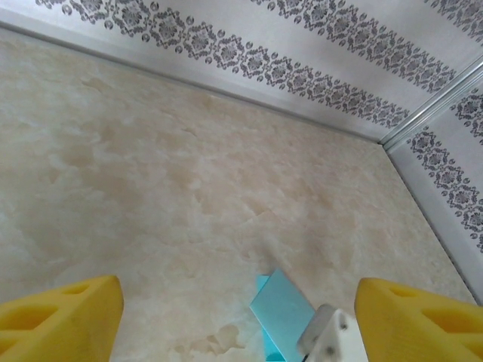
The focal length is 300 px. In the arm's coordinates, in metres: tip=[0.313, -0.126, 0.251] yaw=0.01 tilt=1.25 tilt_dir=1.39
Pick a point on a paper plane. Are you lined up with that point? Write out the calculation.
Paper plane: at (283, 308)
Going straight down, the gripper lands: below the image
Error right in the image ≈ 0.189 m
Error up in the image ≈ 0.096 m
Image right, in the arm's axes = (cos(yaw), sin(yaw)) = (cos(0.01), sin(0.01)) = (1.000, 0.010)
Image up, in the arm's axes = (-sin(yaw), cos(yaw)) = (-0.010, 1.000)
Move = error right × image right + error up × image up = 0.189 × (1.000, 0.010) + 0.096 × (-0.010, 1.000) = (0.188, 0.098) m
Target = tip + move = (0.313, -0.126) + (0.188, 0.098) = (0.501, -0.028) m
Distance to move = √(0.188² + 0.098²) = 0.212 m
Lined up (within 0.02 m)? 0.212 ≥ 0.02, so no
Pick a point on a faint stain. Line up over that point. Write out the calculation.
Faint stain: at (215, 340)
Going straight down, the gripper lands: below the image
Error right in the image ≈ 0.105 m
Error up in the image ≈ 0.051 m
Image right, in the arm's axes = (cos(yaw), sin(yaw)) = (cos(0.01), sin(0.01)) = (1.000, 0.010)
Image up, in the arm's axes = (-sin(yaw), cos(yaw)) = (-0.010, 1.000)
Move = error right × image right + error up × image up = 0.105 × (1.000, 0.010) + 0.051 × (-0.010, 1.000) = (0.104, 0.052) m
Target = tip + move = (0.313, -0.126) + (0.104, 0.052) = (0.417, -0.074) m
Distance to move = √(0.104² + 0.052²) = 0.116 m
Already lined up (within 0.02 m)? 0.116 ≥ 0.02, so no
